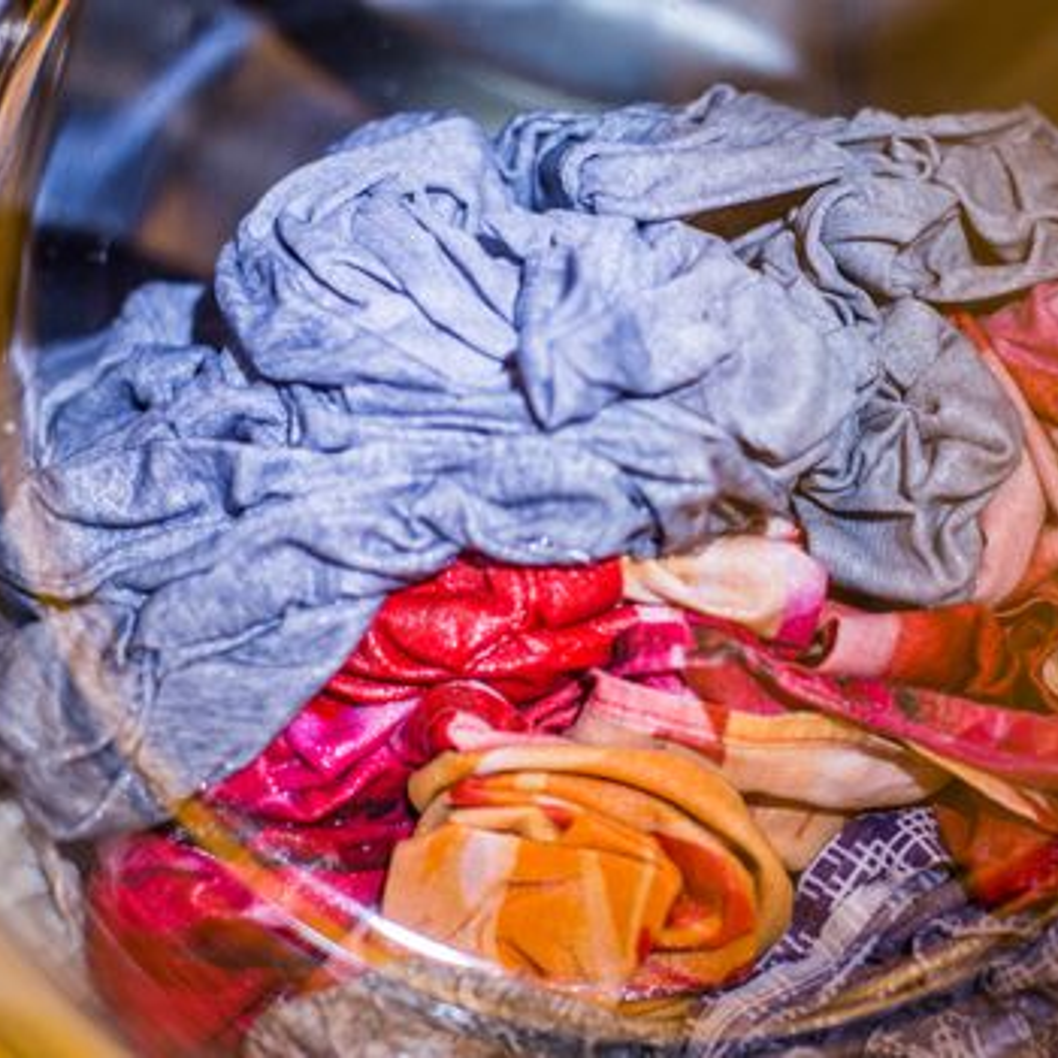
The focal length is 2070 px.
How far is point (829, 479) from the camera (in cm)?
51.6
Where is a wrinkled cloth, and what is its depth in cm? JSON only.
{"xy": [494, 409], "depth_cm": 48.8}
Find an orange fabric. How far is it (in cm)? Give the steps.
Position in the image: (590, 869)
Endpoints: (406, 841), (790, 902)
Size in pixels = √((790 - 406)² + (902 - 841)²) = 389 px
Real size ≈ 9.6 cm
Distance from the camera = focal length · real size / size in pixels = 2070 · 9.6 / 389 = 51.1 cm
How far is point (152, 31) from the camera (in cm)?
60.7
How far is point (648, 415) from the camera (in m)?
0.49
